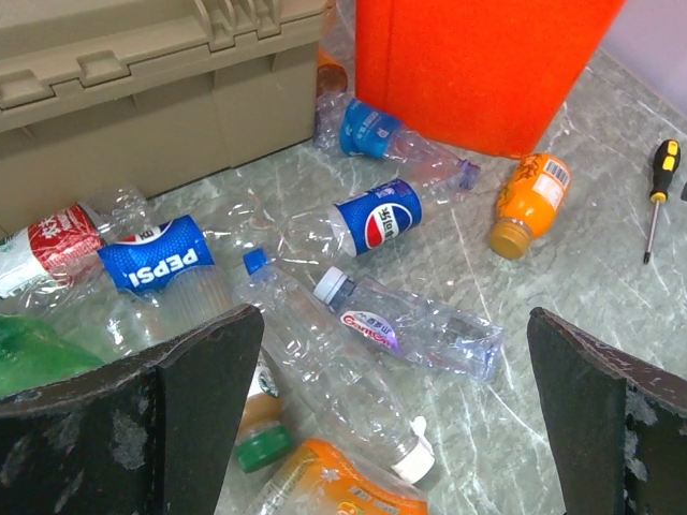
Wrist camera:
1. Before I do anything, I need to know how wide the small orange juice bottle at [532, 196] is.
Approx. 6.6 cm.
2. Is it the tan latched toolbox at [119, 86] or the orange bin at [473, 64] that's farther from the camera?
The orange bin.
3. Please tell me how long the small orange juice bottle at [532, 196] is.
Approx. 12.2 cm.
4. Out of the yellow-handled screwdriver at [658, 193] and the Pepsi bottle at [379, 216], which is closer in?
The Pepsi bottle.
